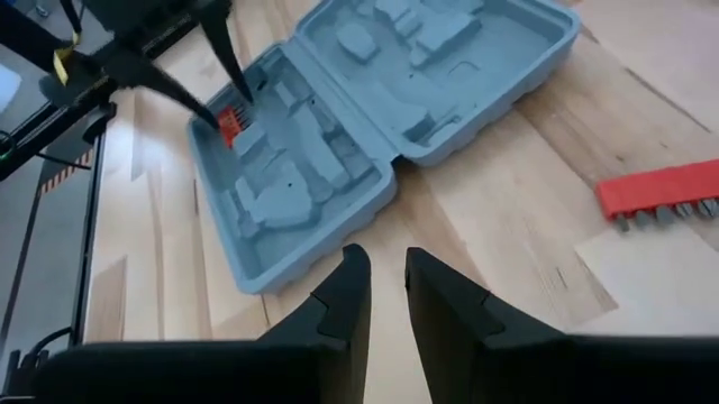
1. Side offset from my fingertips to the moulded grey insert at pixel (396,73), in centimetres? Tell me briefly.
Roughly 1.8 centimeters to the right.
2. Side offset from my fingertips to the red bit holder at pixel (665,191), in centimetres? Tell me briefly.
Roughly 12.7 centimeters to the right.
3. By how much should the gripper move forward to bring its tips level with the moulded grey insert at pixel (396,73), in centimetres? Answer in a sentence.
The moulded grey insert at pixel (396,73) is 19.1 centimeters ahead.
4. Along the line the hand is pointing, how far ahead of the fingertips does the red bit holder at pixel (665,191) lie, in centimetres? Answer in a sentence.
I'd say 5.7 centimeters.
